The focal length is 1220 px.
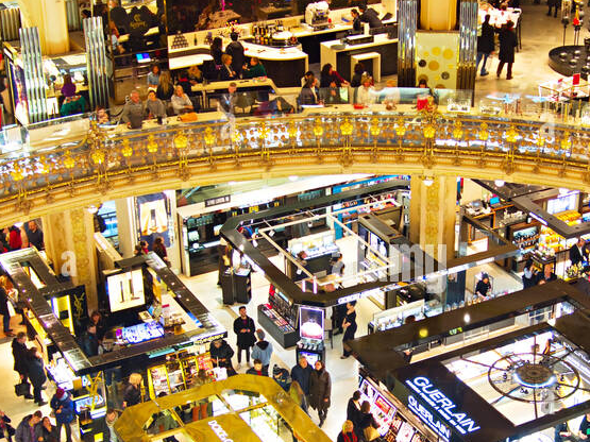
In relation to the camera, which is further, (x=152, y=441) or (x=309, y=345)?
(x=309, y=345)

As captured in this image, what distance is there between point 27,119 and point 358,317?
867cm

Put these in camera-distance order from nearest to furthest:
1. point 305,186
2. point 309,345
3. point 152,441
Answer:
1. point 152,441
2. point 309,345
3. point 305,186

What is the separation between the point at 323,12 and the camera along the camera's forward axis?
34209mm

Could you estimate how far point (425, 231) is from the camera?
30.0 meters

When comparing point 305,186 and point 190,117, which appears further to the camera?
point 305,186

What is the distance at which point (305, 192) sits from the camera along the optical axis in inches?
1202

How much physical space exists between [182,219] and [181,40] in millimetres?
5583

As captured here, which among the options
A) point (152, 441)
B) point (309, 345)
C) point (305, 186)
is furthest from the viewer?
point (305, 186)

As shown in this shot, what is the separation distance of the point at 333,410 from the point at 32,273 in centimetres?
745

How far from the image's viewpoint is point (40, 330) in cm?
2627

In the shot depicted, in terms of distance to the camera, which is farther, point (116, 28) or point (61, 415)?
point (116, 28)

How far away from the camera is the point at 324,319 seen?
2627 centimetres

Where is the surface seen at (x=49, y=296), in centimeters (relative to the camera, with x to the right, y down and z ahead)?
(-522, 164, 2639)

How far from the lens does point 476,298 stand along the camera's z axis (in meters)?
29.0

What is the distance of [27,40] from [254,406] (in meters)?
9.58

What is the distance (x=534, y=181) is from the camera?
26.0 metres

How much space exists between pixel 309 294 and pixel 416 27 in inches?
273

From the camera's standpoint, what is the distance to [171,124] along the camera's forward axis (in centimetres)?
2515

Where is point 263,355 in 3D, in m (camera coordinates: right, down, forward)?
(-0.69, 2.89, 26.17)

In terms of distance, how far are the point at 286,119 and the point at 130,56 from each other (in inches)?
263

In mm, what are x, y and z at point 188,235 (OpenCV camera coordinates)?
(-2603, 368, 30322)

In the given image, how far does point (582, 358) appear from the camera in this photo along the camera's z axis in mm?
23436
